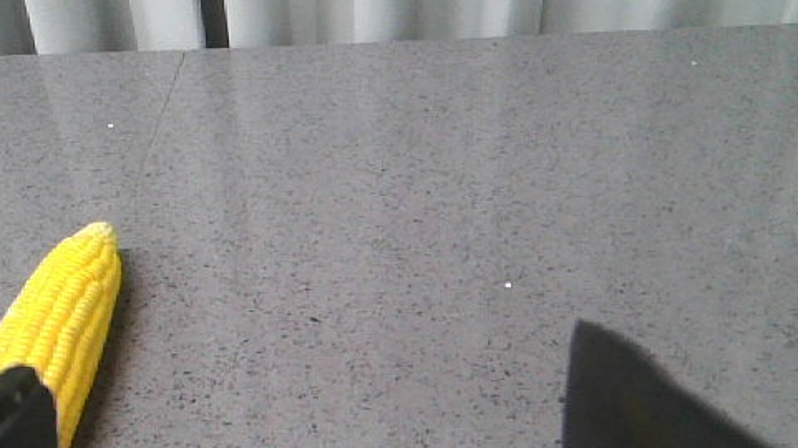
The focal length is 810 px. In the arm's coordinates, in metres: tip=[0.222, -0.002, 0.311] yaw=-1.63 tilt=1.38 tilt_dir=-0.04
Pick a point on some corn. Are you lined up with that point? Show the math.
Corn: at (53, 321)
Going straight down, the gripper lands: below the picture
Offset right in the picture ≈ -0.131 m
Offset up in the picture ≈ 0.205 m
Picture right, in the arm's axes = (cos(yaw), sin(yaw)) = (cos(-1.63), sin(-1.63)) = (-0.059, -0.998)
Picture up, in the arm's axes = (-sin(yaw), cos(yaw)) = (0.998, -0.059)
Move = offset right × picture right + offset up × picture up = -0.131 × (-0.059, -0.998) + 0.205 × (0.998, -0.059) = (0.212, 0.119) m
Goal = tip + move = (0.222, -0.002) + (0.212, 0.119) = (0.434, 0.117) m
Distance to move = √(0.212² + 0.119²) = 0.243 m
Lined up (within 0.02 m)? 0.243 ≥ 0.02, so no
